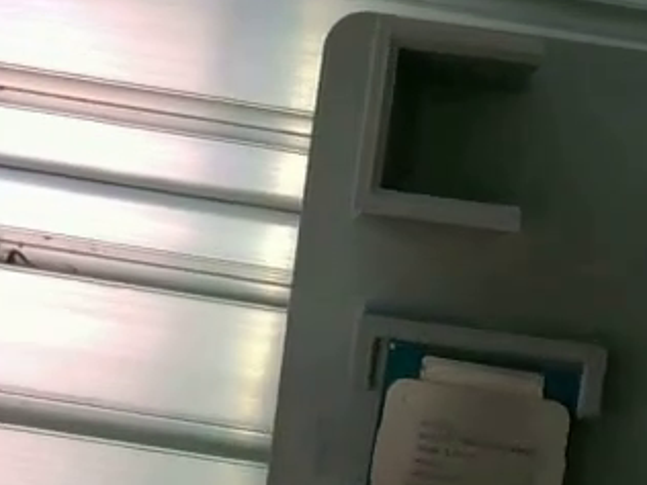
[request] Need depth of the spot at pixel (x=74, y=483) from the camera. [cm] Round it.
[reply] Approximately 21 centimeters
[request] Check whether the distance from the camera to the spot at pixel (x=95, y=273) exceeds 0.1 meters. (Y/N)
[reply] Y
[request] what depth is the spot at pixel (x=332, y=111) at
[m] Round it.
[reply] Approximately 0.20 meters
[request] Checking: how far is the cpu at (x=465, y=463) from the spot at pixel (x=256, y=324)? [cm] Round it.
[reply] Approximately 6 centimeters
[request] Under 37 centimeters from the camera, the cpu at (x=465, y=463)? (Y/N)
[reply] Y
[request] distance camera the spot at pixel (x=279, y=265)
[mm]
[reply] Approximately 205 millimeters
